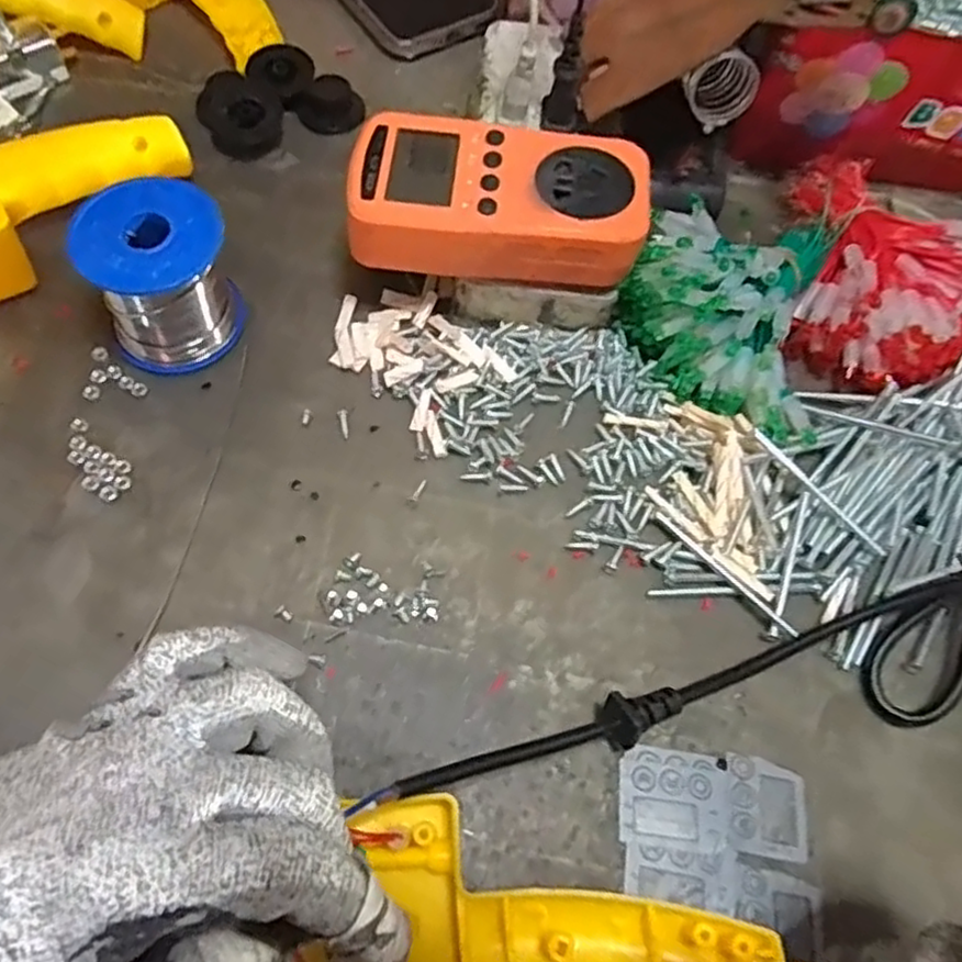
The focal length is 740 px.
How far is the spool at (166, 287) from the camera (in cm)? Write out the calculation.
Edges: (119, 183), (209, 365)
Actual size ≈ 9.2 cm
Size in pixels = √((209 - 119)² + (365 - 183)²) = 203 px
Distance from the camera = focal length · actual size / size in pixels = 740 · 9.2 / 203 = 33.5 cm
